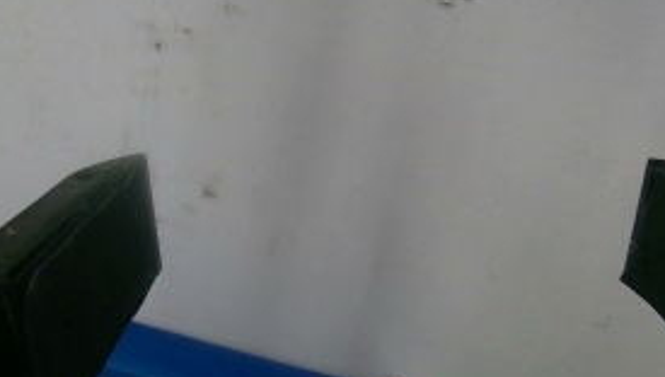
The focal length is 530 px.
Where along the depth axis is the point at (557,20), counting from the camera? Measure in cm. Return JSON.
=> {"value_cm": 21.9}
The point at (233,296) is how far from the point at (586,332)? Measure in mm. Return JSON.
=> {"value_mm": 171}
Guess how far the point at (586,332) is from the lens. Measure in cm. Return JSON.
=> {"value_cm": 24.6}
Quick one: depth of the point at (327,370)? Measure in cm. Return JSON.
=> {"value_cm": 27.2}
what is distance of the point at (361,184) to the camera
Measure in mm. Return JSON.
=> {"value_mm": 249}
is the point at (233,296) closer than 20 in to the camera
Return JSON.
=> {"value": true}
